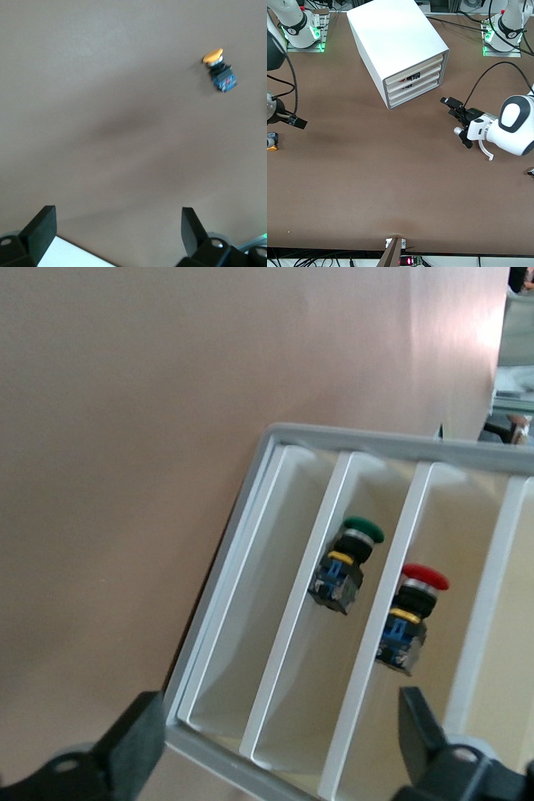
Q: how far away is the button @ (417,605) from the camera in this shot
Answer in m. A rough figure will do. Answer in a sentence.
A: The depth is 0.31 meters.
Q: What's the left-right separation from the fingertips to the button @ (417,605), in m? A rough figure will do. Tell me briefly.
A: Looks like 0.09 meters right.
